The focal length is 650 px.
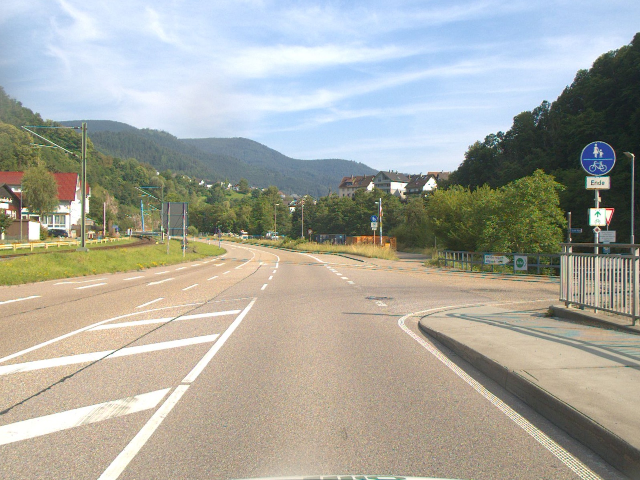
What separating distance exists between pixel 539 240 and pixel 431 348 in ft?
133

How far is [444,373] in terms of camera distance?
24.6 ft

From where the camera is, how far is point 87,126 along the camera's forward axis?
125ft

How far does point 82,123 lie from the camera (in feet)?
124

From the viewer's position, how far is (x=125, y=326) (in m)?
11.5

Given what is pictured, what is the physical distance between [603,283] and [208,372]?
23.3 feet

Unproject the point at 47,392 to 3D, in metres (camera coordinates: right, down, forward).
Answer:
(-2.72, 1.45, 6.45)

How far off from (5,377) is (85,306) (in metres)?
8.54

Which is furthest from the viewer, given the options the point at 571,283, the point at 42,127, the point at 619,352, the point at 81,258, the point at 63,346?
the point at 42,127

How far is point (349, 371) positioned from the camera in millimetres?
7583

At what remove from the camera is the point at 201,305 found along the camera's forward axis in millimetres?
15546

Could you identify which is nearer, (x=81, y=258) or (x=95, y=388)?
(x=95, y=388)

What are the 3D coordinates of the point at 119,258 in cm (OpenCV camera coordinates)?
(-1232, 106, 3969)

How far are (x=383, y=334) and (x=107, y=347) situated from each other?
4.29m

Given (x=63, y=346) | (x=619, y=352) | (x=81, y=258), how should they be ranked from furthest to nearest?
(x=81, y=258), (x=63, y=346), (x=619, y=352)

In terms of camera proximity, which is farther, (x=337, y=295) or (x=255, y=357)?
(x=337, y=295)

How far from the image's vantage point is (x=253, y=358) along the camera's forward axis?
8539 millimetres

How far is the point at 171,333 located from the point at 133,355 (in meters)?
2.07

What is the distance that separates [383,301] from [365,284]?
271 inches

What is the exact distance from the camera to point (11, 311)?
1408 centimetres

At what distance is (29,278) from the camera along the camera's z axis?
23.3 meters

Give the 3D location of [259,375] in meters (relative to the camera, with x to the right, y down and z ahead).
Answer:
(-0.69, 1.47, 7.39)

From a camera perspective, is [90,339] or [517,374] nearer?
[517,374]
